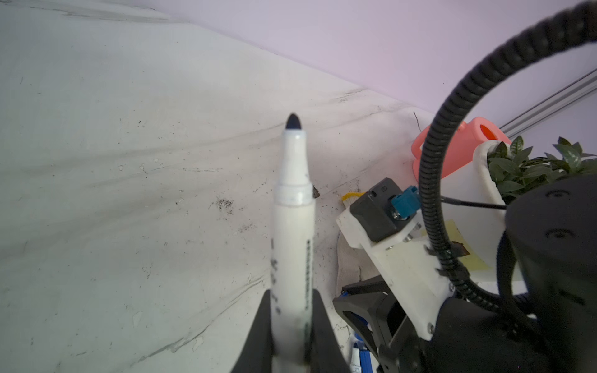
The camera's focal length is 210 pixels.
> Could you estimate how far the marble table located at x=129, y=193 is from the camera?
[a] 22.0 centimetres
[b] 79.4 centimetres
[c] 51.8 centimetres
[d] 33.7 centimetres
a
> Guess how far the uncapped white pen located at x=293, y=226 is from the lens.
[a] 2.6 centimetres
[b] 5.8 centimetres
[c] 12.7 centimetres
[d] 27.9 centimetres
b
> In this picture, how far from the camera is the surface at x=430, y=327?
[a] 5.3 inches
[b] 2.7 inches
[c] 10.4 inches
a
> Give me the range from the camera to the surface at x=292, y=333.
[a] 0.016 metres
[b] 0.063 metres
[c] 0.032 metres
b
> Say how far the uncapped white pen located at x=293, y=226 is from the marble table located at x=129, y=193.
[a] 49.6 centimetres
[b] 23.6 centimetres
b
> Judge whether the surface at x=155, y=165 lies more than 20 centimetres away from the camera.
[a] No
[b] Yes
b
